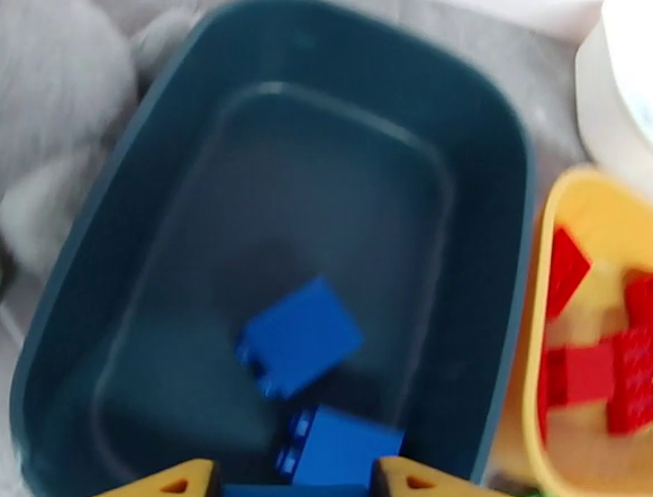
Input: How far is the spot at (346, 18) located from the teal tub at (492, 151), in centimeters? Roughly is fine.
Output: About 10 cm apart.
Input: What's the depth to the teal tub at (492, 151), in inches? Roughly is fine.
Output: It's roughly 9 in from the lens.
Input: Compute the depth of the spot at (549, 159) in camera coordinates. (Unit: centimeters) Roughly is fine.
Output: About 29 cm.
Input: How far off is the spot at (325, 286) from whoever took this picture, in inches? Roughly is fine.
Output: That's 7 in.
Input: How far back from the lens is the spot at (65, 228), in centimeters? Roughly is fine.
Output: 17 cm, roughly.
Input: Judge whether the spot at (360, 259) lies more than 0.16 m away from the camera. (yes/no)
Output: yes
